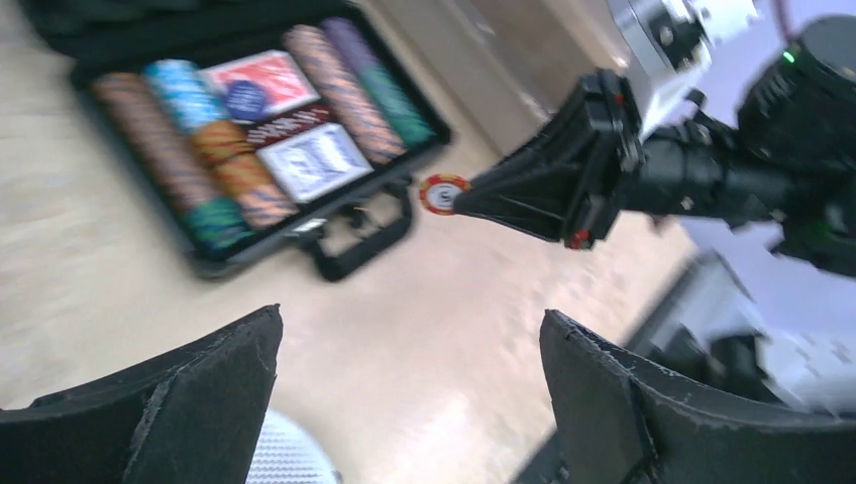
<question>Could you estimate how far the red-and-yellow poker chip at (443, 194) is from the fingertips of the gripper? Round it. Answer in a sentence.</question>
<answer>The distance from the fingertips to the red-and-yellow poker chip at (443, 194) is 18 cm.</answer>
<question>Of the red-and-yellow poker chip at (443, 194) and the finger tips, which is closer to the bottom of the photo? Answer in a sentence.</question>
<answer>The finger tips are nearer the bottom of the photo than the red-and-yellow poker chip at (443, 194).</answer>
